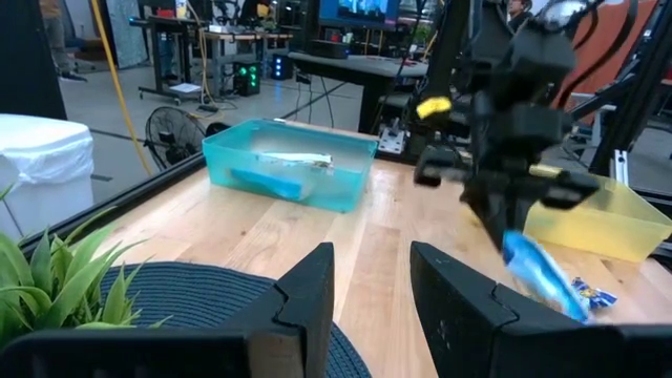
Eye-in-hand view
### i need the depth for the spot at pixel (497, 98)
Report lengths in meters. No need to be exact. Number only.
0.36

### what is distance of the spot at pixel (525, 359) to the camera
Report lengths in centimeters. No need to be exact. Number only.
5

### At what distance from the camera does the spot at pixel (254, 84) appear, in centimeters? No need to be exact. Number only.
406

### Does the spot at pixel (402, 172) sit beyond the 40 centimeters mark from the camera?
yes

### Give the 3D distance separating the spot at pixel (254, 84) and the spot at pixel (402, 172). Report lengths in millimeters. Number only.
3770

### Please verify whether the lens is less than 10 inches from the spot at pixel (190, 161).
no

